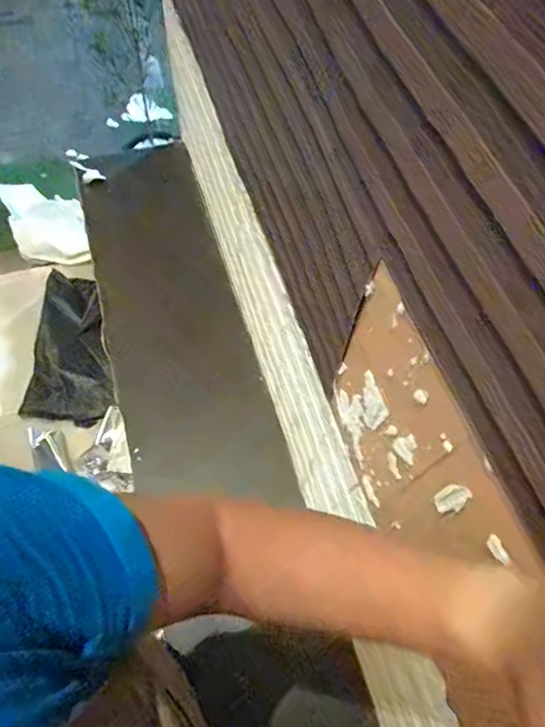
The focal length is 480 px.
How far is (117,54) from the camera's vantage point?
1633 mm

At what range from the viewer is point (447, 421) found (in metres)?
0.360

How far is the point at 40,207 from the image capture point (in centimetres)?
211.0

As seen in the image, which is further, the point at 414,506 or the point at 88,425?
the point at 88,425

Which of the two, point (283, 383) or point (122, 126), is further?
point (122, 126)

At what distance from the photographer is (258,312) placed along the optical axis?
3.590 feet

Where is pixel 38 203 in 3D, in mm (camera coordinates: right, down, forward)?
(-1021, -698, 2114)

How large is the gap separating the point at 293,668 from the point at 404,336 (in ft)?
2.835

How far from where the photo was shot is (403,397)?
41.6 centimetres

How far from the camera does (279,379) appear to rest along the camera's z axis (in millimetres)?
1060

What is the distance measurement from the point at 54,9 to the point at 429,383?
2.136m

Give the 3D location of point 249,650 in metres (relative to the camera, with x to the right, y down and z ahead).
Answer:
(-0.046, 0.570, 0.963)

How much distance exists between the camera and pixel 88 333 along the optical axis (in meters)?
1.645

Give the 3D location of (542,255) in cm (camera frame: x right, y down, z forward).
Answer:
(13.5, -5.4, 24.1)

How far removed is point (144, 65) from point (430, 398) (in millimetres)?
1800

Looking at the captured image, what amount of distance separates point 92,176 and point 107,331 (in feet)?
1.567

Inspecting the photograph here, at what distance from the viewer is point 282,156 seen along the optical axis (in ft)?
2.060

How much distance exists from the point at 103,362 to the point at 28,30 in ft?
4.972

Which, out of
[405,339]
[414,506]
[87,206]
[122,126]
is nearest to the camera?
[405,339]

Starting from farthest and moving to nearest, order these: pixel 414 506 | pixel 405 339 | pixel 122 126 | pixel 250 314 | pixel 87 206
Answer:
1. pixel 122 126
2. pixel 87 206
3. pixel 250 314
4. pixel 414 506
5. pixel 405 339

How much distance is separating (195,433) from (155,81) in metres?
1.330

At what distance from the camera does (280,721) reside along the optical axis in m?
0.937

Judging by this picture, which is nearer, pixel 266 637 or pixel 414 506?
pixel 414 506
